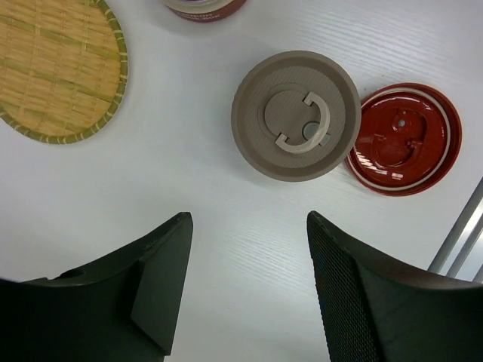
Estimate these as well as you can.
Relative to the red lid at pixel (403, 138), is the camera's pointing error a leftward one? Yes.
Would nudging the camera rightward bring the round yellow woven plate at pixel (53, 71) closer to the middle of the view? No.
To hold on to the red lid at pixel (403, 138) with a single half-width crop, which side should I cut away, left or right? Left.
